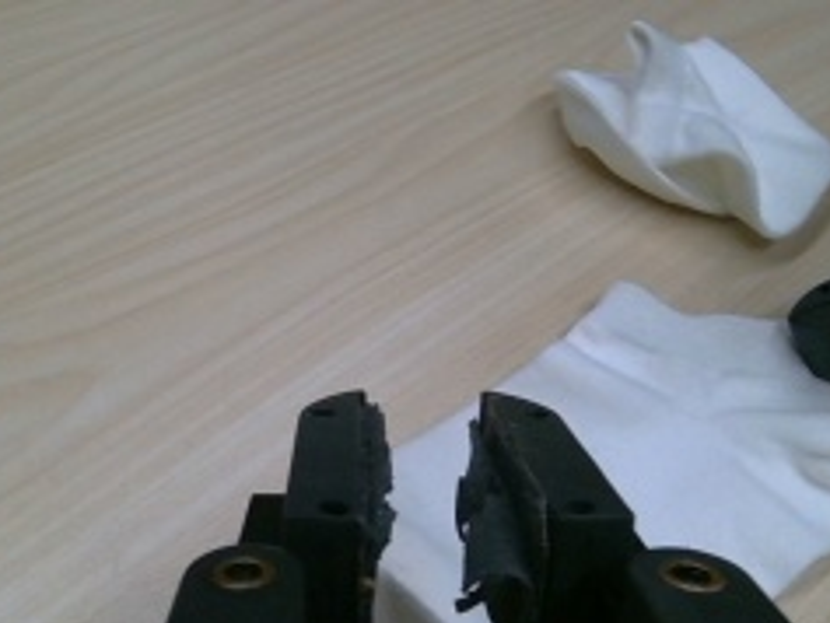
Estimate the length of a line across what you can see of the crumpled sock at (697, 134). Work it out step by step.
True size ≈ 8.1 cm
Edges: (626, 75), (805, 226)
Size in pixels = √((805 − 626)² + (226 − 75)²) = 234 px
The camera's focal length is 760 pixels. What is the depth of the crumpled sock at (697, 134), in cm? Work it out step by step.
Depth = focal length × true size / size in pixels = 760 × 8.1 / 234 = 26.3 cm
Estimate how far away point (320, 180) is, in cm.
24.8
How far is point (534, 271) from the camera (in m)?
0.23
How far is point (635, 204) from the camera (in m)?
0.26
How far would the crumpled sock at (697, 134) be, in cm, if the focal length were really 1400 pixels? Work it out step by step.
Depth = focal length × true size / size in pixels = 1400 × 8.1 / 234 = 48.5 cm
